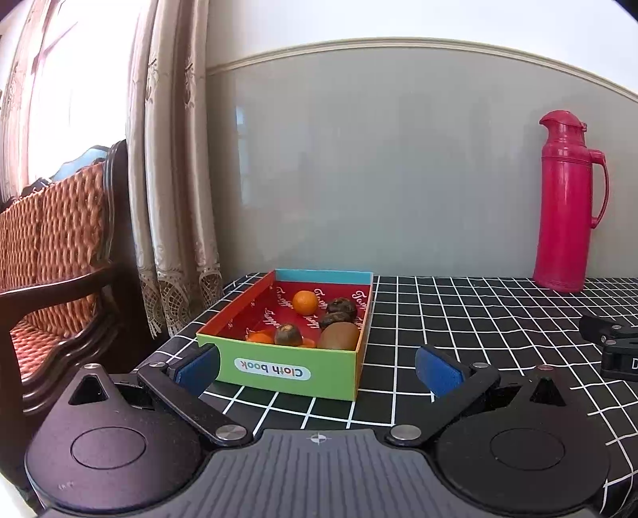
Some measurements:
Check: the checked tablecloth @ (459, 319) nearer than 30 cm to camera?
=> no
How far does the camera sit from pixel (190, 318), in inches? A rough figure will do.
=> Looks like 27 in.
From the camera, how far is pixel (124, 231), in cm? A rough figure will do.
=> I'd say 66 cm.
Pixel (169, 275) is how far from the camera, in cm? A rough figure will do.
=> 62 cm.
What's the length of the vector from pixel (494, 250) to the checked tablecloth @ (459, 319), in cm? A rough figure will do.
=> approx 29 cm
